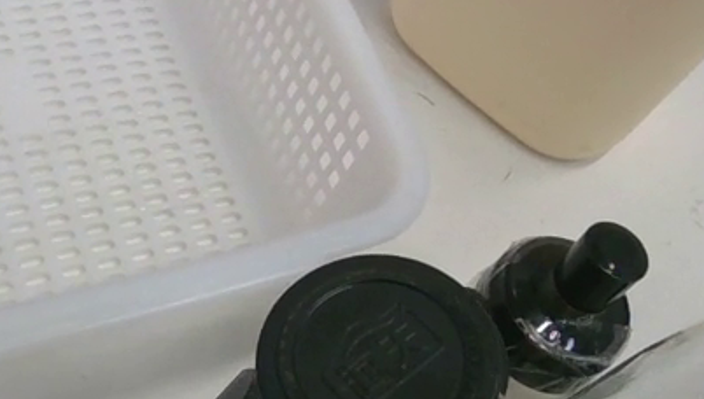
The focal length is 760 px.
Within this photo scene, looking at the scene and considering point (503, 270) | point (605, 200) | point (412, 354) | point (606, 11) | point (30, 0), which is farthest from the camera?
point (605, 200)

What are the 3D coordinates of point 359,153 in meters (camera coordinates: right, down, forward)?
(0.004, -0.019, 0.326)

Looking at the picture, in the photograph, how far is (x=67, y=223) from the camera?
367 millimetres

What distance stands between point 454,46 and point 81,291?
0.295 m

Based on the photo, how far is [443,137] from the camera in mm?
465

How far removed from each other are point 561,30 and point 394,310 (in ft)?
1.107

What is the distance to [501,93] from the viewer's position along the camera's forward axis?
462mm

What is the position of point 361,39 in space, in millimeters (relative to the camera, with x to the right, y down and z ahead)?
(4, -67, 335)

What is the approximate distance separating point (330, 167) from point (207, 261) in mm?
103

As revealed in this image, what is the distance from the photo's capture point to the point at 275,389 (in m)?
0.100

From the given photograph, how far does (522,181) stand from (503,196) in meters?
0.020

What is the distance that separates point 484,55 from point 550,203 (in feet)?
0.315

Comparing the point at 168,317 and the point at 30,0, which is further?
the point at 30,0

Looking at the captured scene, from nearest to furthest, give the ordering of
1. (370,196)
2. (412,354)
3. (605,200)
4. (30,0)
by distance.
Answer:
1. (412,354)
2. (370,196)
3. (30,0)
4. (605,200)

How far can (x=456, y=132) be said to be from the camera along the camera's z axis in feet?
1.544

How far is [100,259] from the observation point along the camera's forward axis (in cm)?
35.8

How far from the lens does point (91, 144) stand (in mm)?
393

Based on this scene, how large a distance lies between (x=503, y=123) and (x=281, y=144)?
16.2cm

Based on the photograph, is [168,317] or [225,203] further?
[225,203]

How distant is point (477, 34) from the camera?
449mm

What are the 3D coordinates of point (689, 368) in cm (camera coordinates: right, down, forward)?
(7.6, 3.8, 16.5)

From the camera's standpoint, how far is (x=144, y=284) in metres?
0.245

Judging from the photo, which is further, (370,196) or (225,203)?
(225,203)
